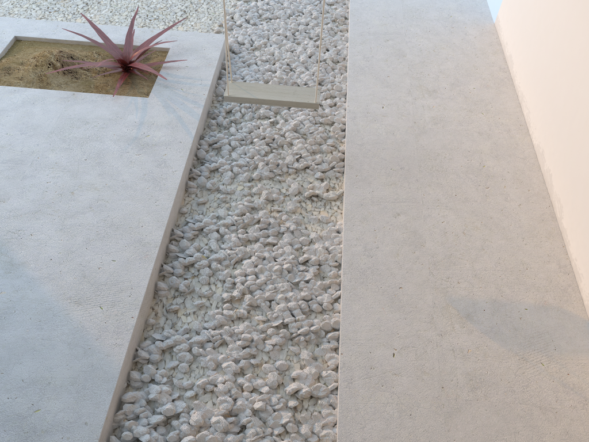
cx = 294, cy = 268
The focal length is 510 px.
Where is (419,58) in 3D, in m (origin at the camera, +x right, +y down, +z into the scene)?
(0.85, -1.42, 3.44)

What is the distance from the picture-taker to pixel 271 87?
8.22ft

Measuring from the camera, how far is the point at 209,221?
2.47 m

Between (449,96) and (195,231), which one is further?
(449,96)

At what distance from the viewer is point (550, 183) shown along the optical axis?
2.68m

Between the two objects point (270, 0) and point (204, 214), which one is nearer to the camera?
point (204, 214)

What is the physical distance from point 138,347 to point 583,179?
2128 millimetres

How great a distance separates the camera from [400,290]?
227cm

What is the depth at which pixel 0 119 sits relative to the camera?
2785 mm

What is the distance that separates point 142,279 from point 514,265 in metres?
1.70

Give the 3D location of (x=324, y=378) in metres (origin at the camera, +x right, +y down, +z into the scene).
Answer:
(0.12, 0.44, 2.04)

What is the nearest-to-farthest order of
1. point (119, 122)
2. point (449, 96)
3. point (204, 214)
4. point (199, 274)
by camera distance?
point (199, 274), point (204, 214), point (119, 122), point (449, 96)

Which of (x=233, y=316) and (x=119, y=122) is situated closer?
(x=233, y=316)

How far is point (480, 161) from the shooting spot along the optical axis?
2.82m

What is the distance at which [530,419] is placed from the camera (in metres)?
1.92

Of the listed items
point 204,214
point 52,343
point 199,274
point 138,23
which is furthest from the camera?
point 138,23

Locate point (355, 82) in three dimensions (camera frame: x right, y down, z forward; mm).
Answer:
(387, -1194, 3243)

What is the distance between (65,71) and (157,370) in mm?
2105

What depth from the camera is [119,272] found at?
2191 millimetres

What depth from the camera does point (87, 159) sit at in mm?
2618

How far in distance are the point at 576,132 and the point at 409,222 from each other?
90 cm

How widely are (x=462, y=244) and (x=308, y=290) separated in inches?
31.3

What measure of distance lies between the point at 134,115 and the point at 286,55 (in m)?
1.19
